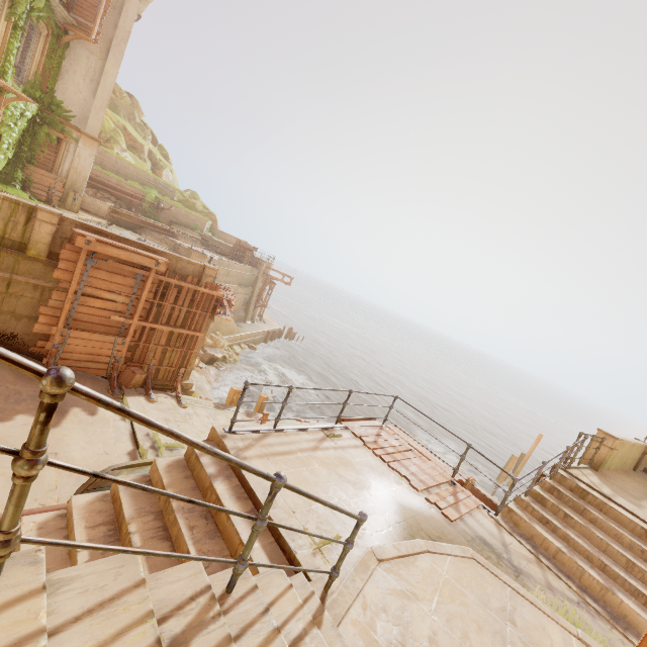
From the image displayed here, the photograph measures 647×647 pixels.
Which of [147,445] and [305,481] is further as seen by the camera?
[147,445]

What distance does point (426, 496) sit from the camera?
648cm

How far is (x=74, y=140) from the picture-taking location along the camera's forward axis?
18125 millimetres

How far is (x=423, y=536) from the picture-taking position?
17.5 ft

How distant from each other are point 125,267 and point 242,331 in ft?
68.5

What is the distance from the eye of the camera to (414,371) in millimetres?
69438

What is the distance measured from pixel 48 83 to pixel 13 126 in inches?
123

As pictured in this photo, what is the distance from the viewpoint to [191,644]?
1.79 metres

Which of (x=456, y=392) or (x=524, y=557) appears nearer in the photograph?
(x=524, y=557)

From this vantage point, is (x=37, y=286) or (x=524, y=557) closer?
(x=524, y=557)

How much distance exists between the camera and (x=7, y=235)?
30.4ft

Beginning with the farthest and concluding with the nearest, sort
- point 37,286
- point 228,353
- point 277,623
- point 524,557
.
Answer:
point 228,353, point 37,286, point 524,557, point 277,623

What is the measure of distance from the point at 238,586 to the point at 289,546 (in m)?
1.81

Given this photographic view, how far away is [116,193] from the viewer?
2494 centimetres

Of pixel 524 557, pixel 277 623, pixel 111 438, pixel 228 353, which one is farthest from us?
pixel 228 353

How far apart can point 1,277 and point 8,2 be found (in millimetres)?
12972

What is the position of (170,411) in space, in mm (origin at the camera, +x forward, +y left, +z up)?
(12141, 5748, -3320)

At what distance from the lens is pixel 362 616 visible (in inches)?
132

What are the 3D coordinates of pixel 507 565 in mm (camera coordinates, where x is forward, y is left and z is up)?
(5547, -3163, -4151)

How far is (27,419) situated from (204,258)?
1737 cm

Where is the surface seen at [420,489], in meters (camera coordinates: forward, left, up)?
(6.64, -1.98, -3.42)

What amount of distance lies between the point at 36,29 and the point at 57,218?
13233 mm

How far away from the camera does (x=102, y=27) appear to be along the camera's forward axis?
53.8 ft
